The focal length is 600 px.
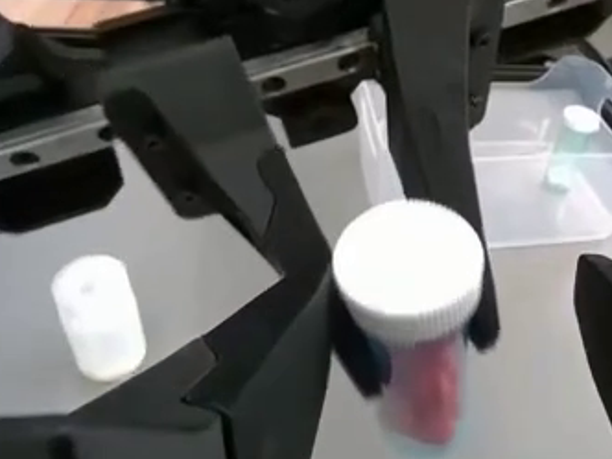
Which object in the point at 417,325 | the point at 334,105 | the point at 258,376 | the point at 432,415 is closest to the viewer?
the point at 258,376

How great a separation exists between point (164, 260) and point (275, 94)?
25.1 cm

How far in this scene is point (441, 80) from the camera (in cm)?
12.5

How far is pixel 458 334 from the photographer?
4.00 inches

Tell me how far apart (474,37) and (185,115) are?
6.8cm

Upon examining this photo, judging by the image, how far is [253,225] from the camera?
0.402 feet

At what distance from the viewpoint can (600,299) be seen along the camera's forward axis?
9.0 centimetres

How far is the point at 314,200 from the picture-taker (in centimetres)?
42.7

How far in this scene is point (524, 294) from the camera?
1.197 feet

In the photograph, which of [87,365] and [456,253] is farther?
[87,365]

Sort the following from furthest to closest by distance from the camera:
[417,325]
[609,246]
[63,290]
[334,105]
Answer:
1. [609,246]
2. [63,290]
3. [334,105]
4. [417,325]

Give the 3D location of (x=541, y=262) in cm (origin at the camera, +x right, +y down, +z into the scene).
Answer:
(15.8, 2.3, 38.5)

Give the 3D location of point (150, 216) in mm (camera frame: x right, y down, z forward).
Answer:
(-100, -9, 417)

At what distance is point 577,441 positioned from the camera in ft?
0.962

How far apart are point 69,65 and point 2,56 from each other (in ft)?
0.066

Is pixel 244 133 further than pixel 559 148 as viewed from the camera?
No

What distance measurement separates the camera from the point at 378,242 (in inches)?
4.19

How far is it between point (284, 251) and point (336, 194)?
0.315 metres

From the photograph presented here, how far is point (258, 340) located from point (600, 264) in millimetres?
57

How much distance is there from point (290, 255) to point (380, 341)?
0.027m

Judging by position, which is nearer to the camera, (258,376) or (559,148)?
(258,376)

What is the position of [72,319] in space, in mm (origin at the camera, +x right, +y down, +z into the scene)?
(-105, 41, 301)

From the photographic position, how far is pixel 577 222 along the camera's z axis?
38.6 centimetres
